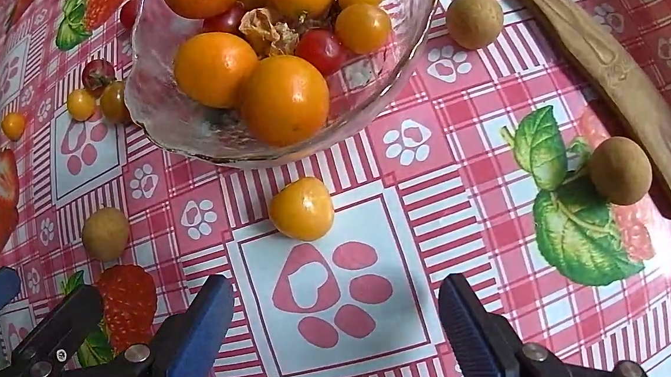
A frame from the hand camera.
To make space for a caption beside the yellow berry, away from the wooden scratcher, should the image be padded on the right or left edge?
Left.

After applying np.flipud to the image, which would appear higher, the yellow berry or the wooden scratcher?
The yellow berry.

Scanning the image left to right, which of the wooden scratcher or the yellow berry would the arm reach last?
The wooden scratcher.

